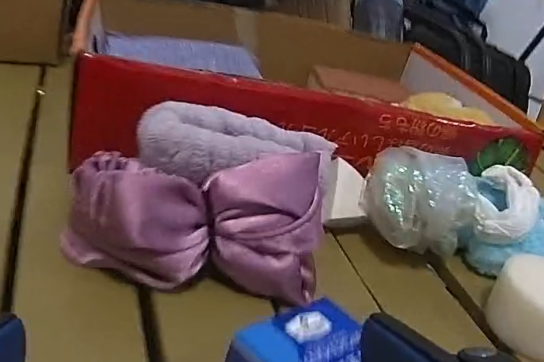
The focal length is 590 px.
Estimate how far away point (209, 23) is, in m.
0.524
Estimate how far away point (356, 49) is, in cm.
55.3
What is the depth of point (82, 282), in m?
0.252
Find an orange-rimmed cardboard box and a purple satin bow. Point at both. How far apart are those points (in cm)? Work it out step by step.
Orange-rimmed cardboard box: pixel (117, 91), depth ≈ 31.1 cm
Purple satin bow: pixel (139, 221), depth ≈ 23.5 cm
Difference in the image plane ≈ 6.7 cm
Depth difference = 31.1 - 23.5 = 7.6 cm
Total distance = √(difference in the image plane² + depth difference²) = √(6.7² + 7.6²) = 10.1 cm
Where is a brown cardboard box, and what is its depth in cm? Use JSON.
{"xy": [22, 23], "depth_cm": 48.0}
